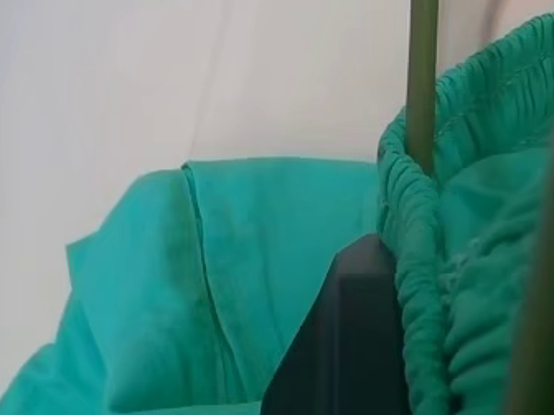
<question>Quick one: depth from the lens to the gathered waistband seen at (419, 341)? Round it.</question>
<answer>Approx. 3in</answer>
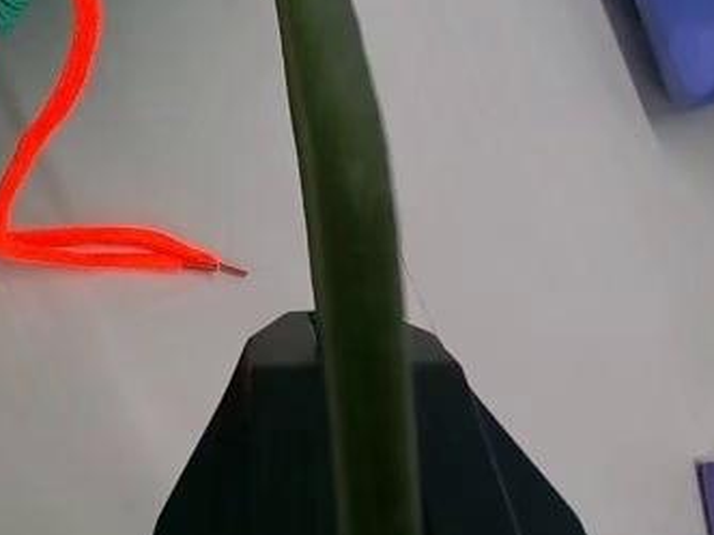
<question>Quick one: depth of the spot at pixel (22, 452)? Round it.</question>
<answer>Approx. 9in</answer>
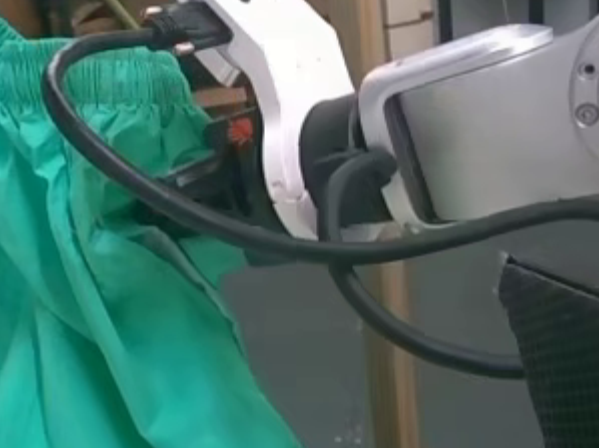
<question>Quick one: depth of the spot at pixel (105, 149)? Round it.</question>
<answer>Approx. 9in</answer>
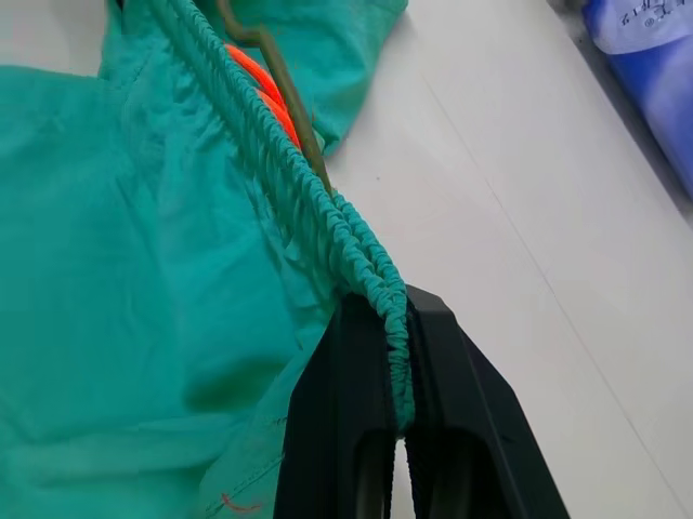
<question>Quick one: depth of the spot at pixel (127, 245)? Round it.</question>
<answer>Approx. 7in</answer>
